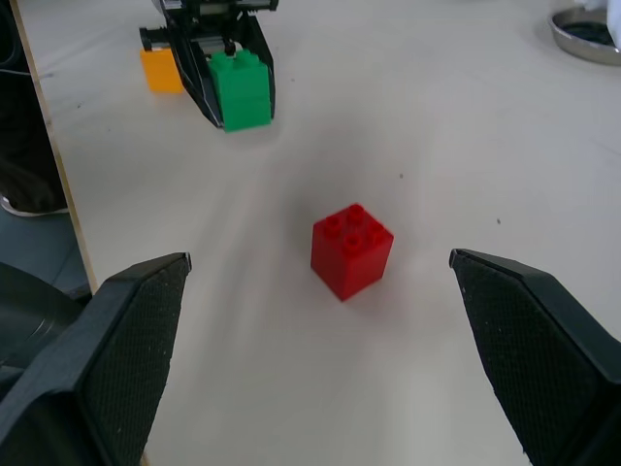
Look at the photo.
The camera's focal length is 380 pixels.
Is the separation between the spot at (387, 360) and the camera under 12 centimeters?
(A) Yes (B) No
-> B
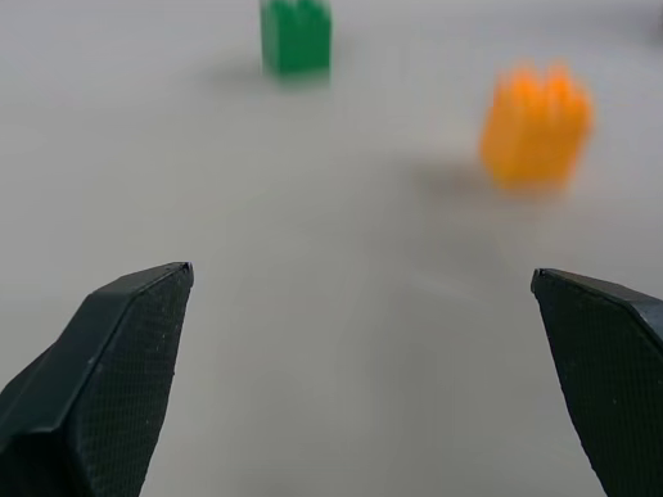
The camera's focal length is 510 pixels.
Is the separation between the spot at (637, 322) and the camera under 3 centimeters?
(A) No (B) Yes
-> A
